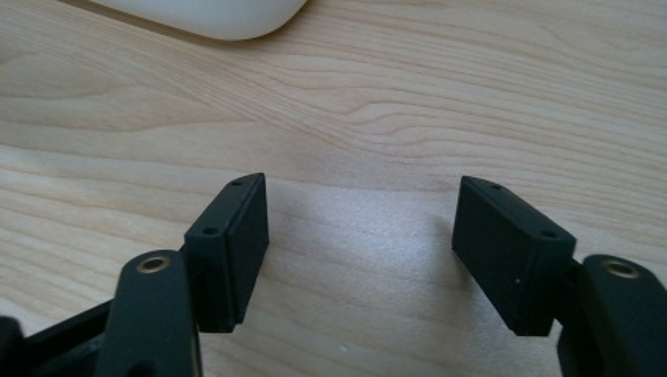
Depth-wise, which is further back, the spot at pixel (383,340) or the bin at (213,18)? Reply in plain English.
Comparing the bin at (213,18) and the spot at pixel (383,340), the more distant object is the bin at (213,18).
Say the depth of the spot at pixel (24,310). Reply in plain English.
The range from the camera to the spot at pixel (24,310) is 9.9 centimetres.
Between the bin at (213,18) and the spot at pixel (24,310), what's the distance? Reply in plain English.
The distance of the bin at (213,18) from the spot at pixel (24,310) is about 11.6 centimetres.
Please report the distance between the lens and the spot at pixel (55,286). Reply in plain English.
The spot at pixel (55,286) has a depth from the camera of 10.2 centimetres.
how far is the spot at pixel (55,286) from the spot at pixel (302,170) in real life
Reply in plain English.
Between the spot at pixel (302,170) and the spot at pixel (55,286), the distance is 8.3 centimetres.
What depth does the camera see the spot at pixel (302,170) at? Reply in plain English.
The range from the camera to the spot at pixel (302,170) is 12.0 centimetres.
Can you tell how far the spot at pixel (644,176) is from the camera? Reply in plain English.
The photo places the spot at pixel (644,176) at a depth of 11.8 centimetres.
